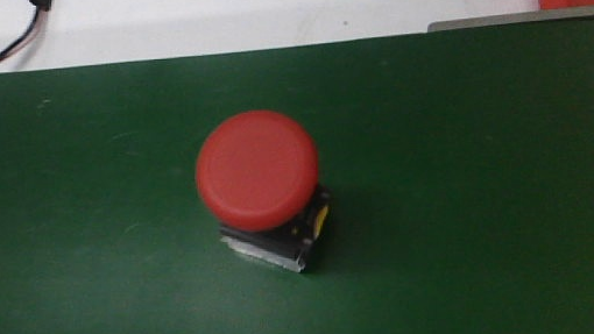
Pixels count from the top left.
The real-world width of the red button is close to 37 millimeters.
